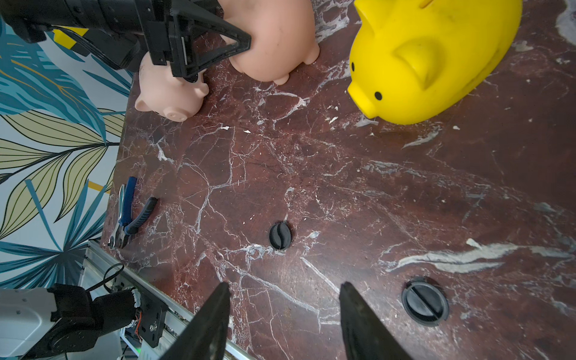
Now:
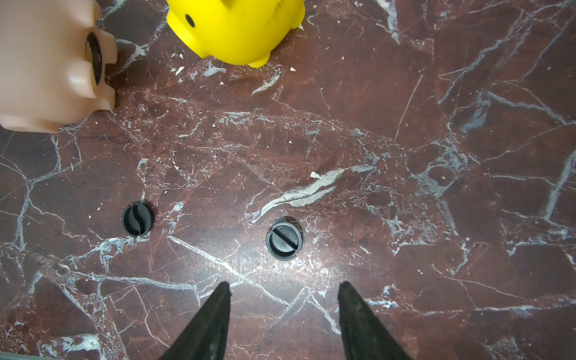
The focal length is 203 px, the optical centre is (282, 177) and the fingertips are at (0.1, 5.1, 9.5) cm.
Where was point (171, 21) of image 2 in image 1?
[353, 91]
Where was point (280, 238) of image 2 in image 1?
[419, 298]
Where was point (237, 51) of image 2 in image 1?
[410, 117]
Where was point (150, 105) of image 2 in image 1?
[303, 145]
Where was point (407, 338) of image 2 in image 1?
out of view
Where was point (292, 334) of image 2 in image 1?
out of view
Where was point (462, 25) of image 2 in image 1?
out of view
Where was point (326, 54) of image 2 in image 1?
[505, 114]
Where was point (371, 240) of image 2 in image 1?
[557, 347]
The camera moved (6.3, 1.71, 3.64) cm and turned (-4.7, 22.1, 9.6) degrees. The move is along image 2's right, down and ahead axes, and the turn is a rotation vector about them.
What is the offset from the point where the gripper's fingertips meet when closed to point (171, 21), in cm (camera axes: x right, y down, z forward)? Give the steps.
In image 1: (353, 91)
Lens distortion: small
With the camera's turn undone = (353, 91) rotated by (4.7, -22.1, -9.6) degrees = (257, 71)
Disparity in x = 257 - 171 = 86 px
Pixels from centre = 257 - 282 = -25 px
Depth = (focal length * move right - pixels from centre * move ahead) / disparity = (203 * 6.3 - (-25) * 3.64) / 86 = (1278.9 - (-91)) / 86 = 1369.9 / 86 = 15.9 cm
Right of the camera ~ -8.8 cm
Down from the camera ~ -11.4 cm
Offset = (right, down, depth) - fingertips = (-8.8, -11.4, 15.9) - (0.1, 5.1, 9.5) = (-8.9, -16.5, 6.4) cm
Is that point where the fingertips would close? no
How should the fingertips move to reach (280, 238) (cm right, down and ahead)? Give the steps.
In image 1: (419, 298)
Lens distortion: small
With the camera's turn undone = (419, 298) rotated by (4.7, -22.1, -9.6) degrees = (335, 246)
Disparity in x = 335 - 280 = 55 px
Pixels from centre = 335 - 282 = 53 px
Depth = (focal length * move right - pixels from centre * move ahead) / disparity = (203 * 6.3 - 53 * 3.64) / 55 = (1278.9 - 192.92) / 55 = 1085.98 / 55 = 19.7 cm
Right of the camera ~ -0.2 cm
Down from the camera ~ 5.5 cm
Offset = (right, down, depth) - fingertips = (-0.2, 5.5, 19.7) - (0.1, 5.1, 9.5) = (-0.3, 0.4, 10.2) cm
Is that point where the fingertips would close? no
